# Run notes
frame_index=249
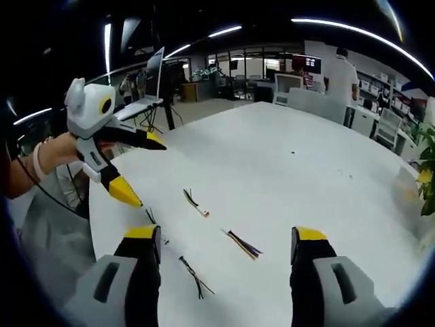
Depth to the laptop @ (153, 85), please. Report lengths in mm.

529

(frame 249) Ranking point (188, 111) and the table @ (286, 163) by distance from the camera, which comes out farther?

point (188, 111)

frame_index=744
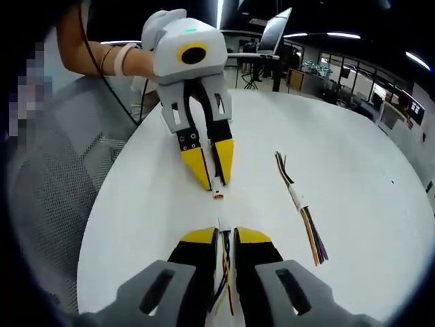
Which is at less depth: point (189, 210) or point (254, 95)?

point (189, 210)

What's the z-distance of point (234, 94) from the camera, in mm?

433

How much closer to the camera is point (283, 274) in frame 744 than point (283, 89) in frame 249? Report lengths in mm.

1853

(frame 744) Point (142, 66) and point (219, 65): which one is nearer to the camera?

point (219, 65)

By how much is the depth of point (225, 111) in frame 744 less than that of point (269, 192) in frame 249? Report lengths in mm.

141

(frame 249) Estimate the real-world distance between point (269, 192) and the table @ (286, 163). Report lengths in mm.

123

